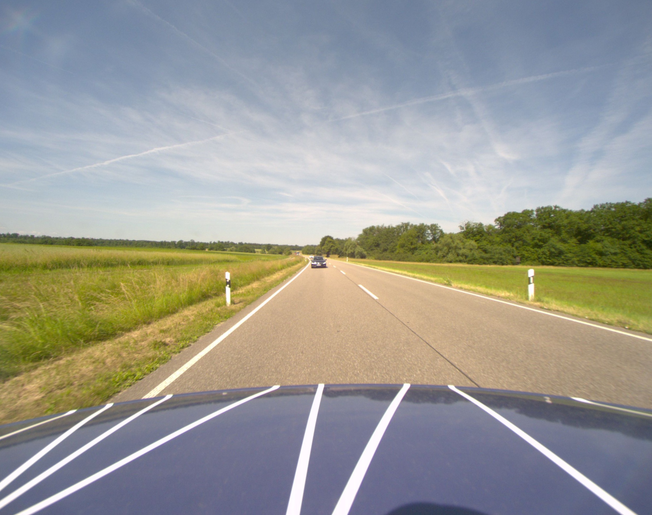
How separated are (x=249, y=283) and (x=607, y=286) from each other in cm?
3617

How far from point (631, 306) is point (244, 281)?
19513 mm

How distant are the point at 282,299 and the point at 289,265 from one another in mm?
25937

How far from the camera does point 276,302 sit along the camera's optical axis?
9.24m

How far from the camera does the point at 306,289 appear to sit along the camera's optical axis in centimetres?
1227

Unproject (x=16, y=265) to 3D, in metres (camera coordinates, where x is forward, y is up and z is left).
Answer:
(11.28, -0.36, 14.03)

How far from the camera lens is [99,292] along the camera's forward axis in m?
8.09

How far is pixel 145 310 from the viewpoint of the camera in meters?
6.63

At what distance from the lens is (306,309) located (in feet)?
25.7

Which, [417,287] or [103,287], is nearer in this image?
[103,287]

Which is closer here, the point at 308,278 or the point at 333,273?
the point at 308,278

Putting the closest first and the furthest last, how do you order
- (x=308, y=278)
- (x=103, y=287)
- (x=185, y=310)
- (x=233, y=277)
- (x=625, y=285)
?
(x=185, y=310)
(x=103, y=287)
(x=233, y=277)
(x=308, y=278)
(x=625, y=285)

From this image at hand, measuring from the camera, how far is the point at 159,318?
22.5 feet

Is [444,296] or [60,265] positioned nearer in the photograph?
[444,296]

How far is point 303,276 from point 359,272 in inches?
218

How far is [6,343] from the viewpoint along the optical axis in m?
3.81

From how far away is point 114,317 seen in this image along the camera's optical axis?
18.8ft

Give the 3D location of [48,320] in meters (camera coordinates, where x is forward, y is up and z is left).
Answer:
(4.79, -1.21, 5.34)

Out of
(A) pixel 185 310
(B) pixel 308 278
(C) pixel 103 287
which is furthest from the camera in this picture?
(B) pixel 308 278

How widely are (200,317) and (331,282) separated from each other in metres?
9.06

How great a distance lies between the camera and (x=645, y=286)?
88.9ft

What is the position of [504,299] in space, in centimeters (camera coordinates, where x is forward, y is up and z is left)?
(891, -148, -624)

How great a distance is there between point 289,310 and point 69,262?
45.7ft
